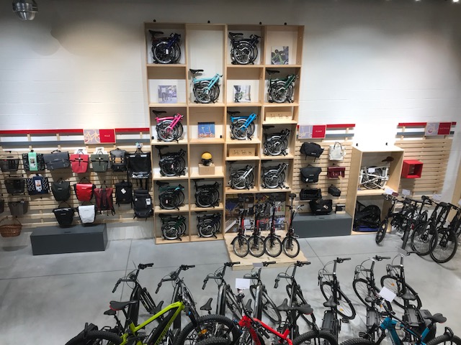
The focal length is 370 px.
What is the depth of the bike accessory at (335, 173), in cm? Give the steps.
Edges: (326, 172), (345, 172)
True size ≈ 40.4 cm
Size in pixels = 345 - 326 = 19 px
Depth = focal length · true size / size in pixels = 370 · 40.4 / 19 = 786.7 cm
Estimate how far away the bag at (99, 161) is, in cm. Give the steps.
Edges: (100, 147), (100, 172)
True size ≈ 50.7 cm
Size in pixels = 172 - 147 = 25 px
Depth = focal length · true size / size in pixels = 370 · 50.7 / 25 = 750.4 cm
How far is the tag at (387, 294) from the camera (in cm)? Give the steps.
Edges: (380, 290), (394, 298)
True size ≈ 18.1 cm
Size in pixels = √((394 - 380)² + (298 - 290)²) = 16 px
Depth = focal length · true size / size in pixels = 370 · 18.1 / 16 = 418.6 cm
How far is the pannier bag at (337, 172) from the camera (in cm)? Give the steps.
Edges: (326, 172), (345, 172)
True size ≈ 40.4 cm
Size in pixels = 345 - 326 = 19 px
Depth = focal length · true size / size in pixels = 370 · 40.4 / 19 = 786.7 cm
